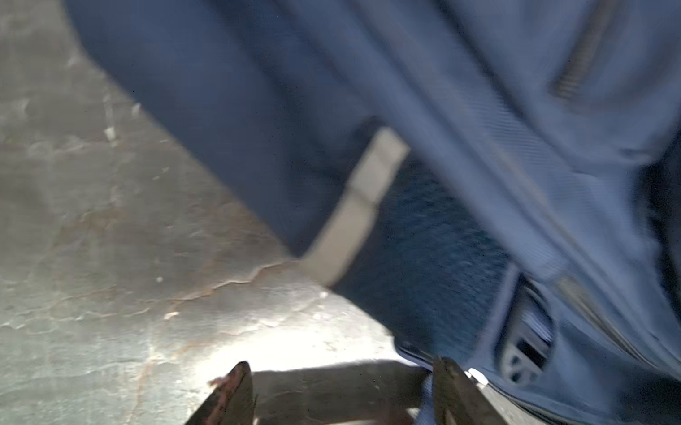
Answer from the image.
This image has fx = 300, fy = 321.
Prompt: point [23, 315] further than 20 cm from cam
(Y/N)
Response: N

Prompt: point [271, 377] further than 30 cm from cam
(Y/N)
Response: N

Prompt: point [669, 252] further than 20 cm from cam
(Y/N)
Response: N

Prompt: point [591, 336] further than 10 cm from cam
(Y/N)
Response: Y

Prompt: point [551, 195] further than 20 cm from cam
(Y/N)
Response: N

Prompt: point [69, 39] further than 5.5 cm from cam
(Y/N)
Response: Y

